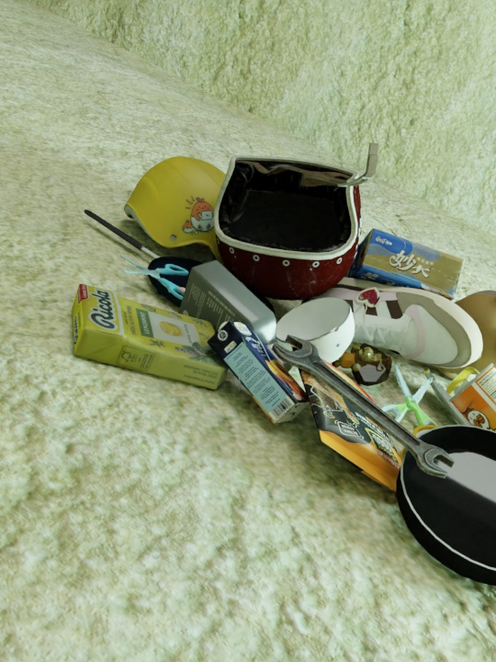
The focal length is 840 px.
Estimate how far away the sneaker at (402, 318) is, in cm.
126.6
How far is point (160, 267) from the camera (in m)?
1.262
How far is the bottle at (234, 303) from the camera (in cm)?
108.2
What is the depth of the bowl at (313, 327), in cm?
118.9
